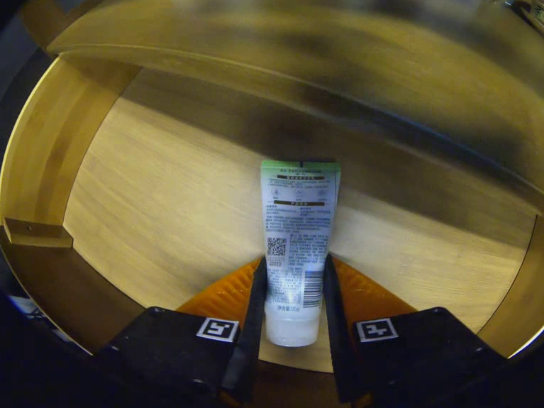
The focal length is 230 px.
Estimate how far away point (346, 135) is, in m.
0.176
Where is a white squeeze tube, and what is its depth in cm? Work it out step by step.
Location: (296, 239)
Edges: (265, 254), (328, 254)
Size in the image = 328 - 265 = 63 px
Real size: about 3.5 cm
Distance = focal length * real size / size in the image = 230 * 3.5 / 63 = 12.8 cm
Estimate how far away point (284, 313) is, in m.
0.121
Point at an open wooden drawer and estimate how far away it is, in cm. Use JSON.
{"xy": [161, 189], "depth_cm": 16.8}
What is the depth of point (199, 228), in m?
0.160
